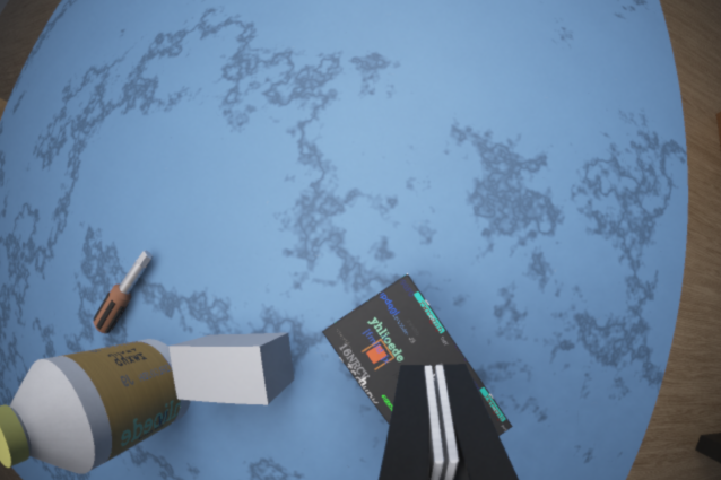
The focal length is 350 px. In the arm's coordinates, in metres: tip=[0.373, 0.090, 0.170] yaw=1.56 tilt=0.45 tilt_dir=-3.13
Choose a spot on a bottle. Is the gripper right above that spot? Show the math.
Bottle: at (87, 407)
Spot straight below the gripper: (415, 338)
Offset right in the image: about -0.165 m
Offset up in the image: about -0.046 m
Image right, in the arm's axes = (cos(yaw), sin(yaw)) = (cos(1.56), sin(1.56)) = (0.011, 1.000)
Image up, in the arm's axes = (-sin(yaw), cos(yaw)) = (-1.000, 0.011)
Move = offset right * image right + offset up * image up = -0.165 * (0.011, 1.000) + (-0.046) * (-1.000, 0.011) = (0.044, -0.166) m
Goal = tip + move = (0.373, 0.090) + (0.044, -0.166) = (0.417, -0.076) m
Distance to move = sqrt(0.044^2 + (-0.166)^2) = 0.172 m
Lined up (within 0.02 m)? 0.172 >= 0.02, so no
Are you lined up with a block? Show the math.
Block: at (233, 367)
Spot straight below the gripper: (415, 338)
Offset right in the image: about -0.097 m
Offset up in the image: about -0.023 m
Image right, in the arm's axes = (cos(yaw), sin(yaw)) = (cos(1.56), sin(1.56)) = (0.011, 1.000)
Image up, in the arm's axes = (-sin(yaw), cos(yaw)) = (-1.000, 0.011)
Move = offset right * image right + offset up * image up = -0.097 * (0.011, 1.000) + (-0.023) * (-1.000, 0.011) = (0.022, -0.097) m
Goal = tip + move = (0.373, 0.090) + (0.022, -0.097) = (0.395, -0.007) m
Distance to move = sqrt(0.022^2 + (-0.097)^2) = 0.099 m
Lined up (within 0.02 m)? 0.099 >= 0.02, so no
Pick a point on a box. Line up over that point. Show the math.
Box: at (398, 341)
Spot straight below the gripper: (415, 338)
Offset right in the image: about -0.008 m
Offset up in the image: about -0.001 m
Image right, in the arm's axes = (cos(yaw), sin(yaw)) = (cos(1.56), sin(1.56)) = (0.011, 1.000)
Image up, in the arm's axes = (-sin(yaw), cos(yaw)) = (-1.000, 0.011)
Move = offset right * image right + offset up * image up = -0.008 * (0.011, 1.000) + (-0.001) * (-1.000, 0.011) = (0.001, -0.008) m
Goal = tip + move = (0.373, 0.090) + (0.001, -0.008) = (0.374, 0.082) m
Distance to move = sqrt(0.001^2 + (-0.008)^2) = 0.008 m
Lined up before the move (within 0.02 m)? 0.008 < 0.02, so yes
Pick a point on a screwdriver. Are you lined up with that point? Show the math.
Screwdriver: at (120, 296)
Spot straight below the gripper: (415, 338)
Offset right in the image: about -0.218 m
Offset up in the image: about 0.006 m
Image right, in the arm's axes = (cos(yaw), sin(yaw)) = (cos(1.56), sin(1.56)) = (0.011, 1.000)
Image up, in the arm's axes = (-sin(yaw), cos(yaw)) = (-1.000, 0.011)
Move = offset right * image right + offset up * image up = -0.218 * (0.011, 1.000) + 0.006 * (-1.000, 0.011) = (-0.008, -0.218) m
Goal = tip + move = (0.373, 0.090) + (-0.008, -0.218) = (0.365, -0.128) m
Distance to move = sqrt((-0.008)^2 + (-0.218)^2) = 0.218 m
Lined up (within 0.02 m)? 0.218 >= 0.02, so no
